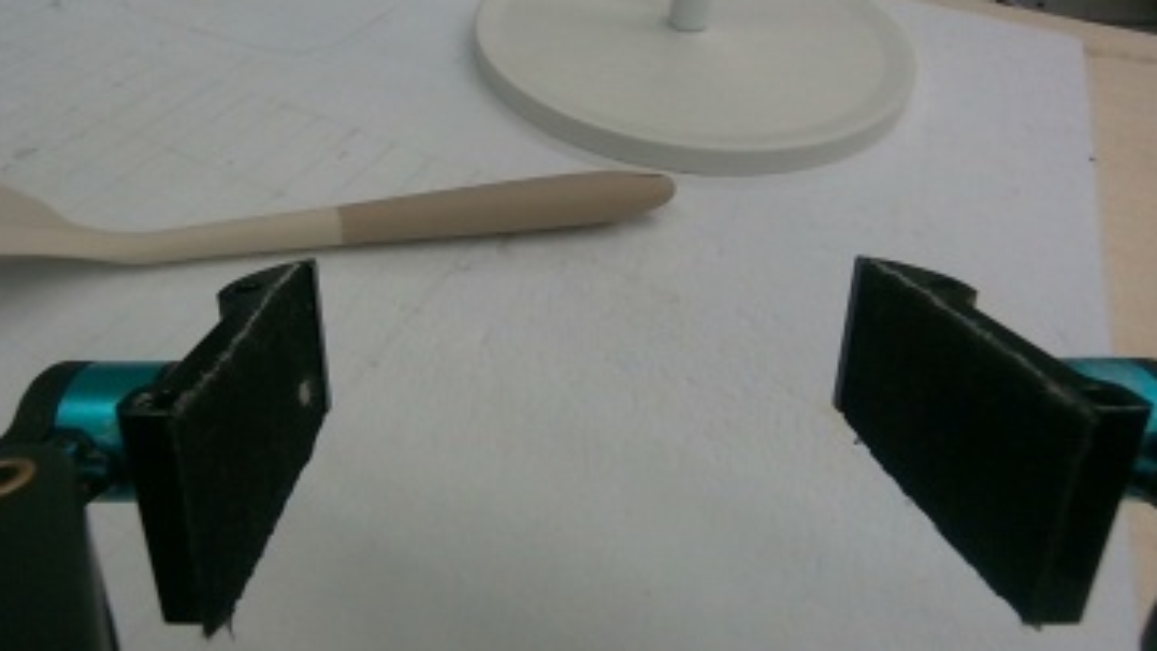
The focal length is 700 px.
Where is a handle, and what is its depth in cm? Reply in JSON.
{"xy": [597, 198], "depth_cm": 24.1}
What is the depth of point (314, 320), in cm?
9.7
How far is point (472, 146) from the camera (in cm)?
28.6
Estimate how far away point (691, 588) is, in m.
0.163
